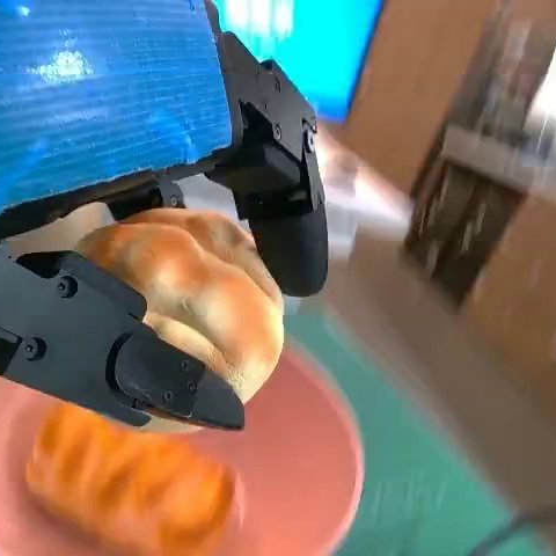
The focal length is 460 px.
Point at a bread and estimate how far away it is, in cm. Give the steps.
Location: (150, 497)
Edges: (31, 458), (227, 518)
Size in pixels = sqrt((227 - 31)**2 + (518 - 458)**2) = 205 px
Real size ~ 9.2 cm
Depth = focal length * real size / size in pixels = 460 * 9.2 / 205 = 20.6 cm
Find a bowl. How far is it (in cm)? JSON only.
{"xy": [297, 452], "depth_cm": 24.1}
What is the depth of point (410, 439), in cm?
37.1
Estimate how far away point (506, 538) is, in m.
0.31
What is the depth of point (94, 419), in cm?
22.2
